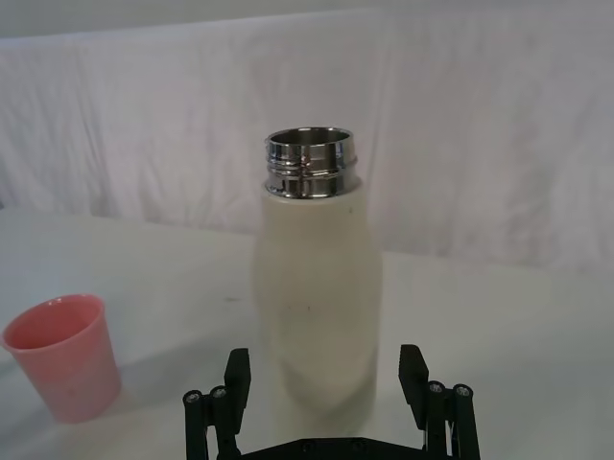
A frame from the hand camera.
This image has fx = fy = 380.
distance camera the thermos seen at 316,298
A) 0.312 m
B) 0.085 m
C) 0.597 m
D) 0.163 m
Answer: D)
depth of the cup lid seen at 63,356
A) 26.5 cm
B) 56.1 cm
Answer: A)
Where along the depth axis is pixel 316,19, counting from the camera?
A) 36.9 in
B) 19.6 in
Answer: B)
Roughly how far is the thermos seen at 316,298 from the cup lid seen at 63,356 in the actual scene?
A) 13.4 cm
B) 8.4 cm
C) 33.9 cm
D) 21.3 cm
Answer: D)
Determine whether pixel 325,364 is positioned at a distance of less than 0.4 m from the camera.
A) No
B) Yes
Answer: B)
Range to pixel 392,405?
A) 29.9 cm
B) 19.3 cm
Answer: A)
